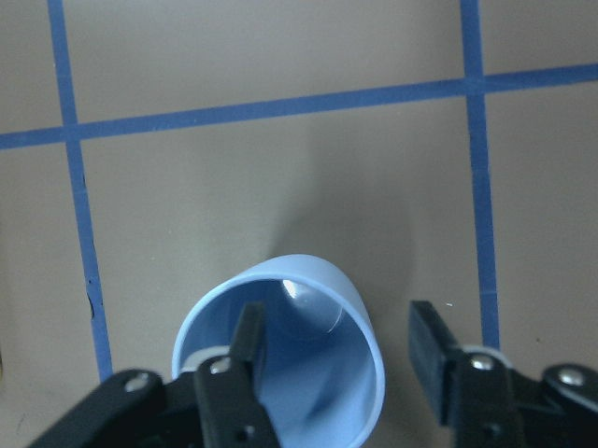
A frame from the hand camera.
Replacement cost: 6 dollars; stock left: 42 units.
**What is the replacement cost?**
6 dollars

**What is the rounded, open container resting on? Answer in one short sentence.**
It is on a pale surface with blue lines.

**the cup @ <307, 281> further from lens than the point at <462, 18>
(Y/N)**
N

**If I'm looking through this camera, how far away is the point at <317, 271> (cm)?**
20.5

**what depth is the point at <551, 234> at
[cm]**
24.1

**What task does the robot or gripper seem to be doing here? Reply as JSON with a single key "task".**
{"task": "reaching for a cup to grasp it"}

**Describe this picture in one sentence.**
A dark two-fingered gripper is held over a light blue cup on a pale surface marked with a grid of blue lines.

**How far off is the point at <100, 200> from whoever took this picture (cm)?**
26.8

